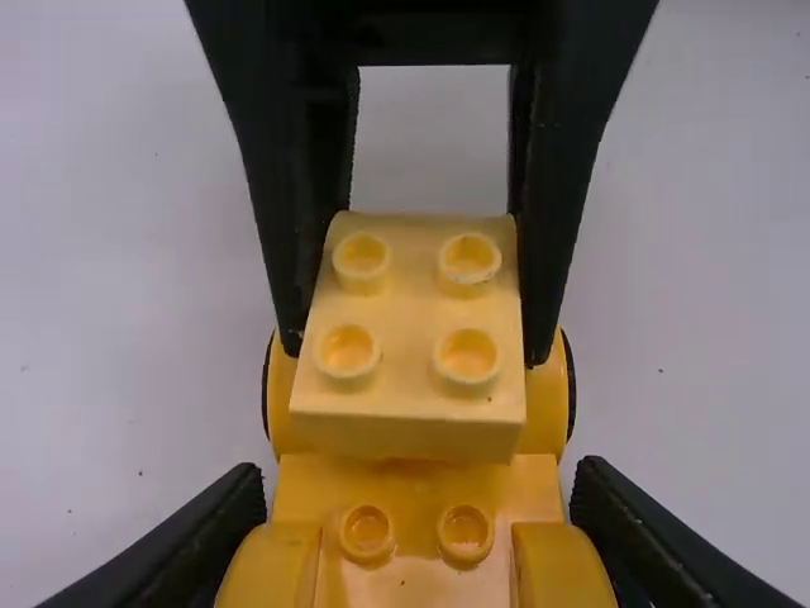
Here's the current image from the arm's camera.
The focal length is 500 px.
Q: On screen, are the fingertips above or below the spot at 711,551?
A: above
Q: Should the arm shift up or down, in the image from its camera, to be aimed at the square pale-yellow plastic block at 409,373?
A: up
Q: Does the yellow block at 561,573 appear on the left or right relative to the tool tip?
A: right
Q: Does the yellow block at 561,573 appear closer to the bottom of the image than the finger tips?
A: yes
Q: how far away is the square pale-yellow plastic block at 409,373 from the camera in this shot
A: roughly 74 millimetres
